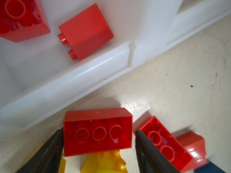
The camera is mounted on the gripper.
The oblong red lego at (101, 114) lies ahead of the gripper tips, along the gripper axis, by 14 mm.
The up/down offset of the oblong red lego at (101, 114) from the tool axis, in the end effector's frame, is 12 mm up.
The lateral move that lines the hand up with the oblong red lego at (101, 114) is 2 mm right.
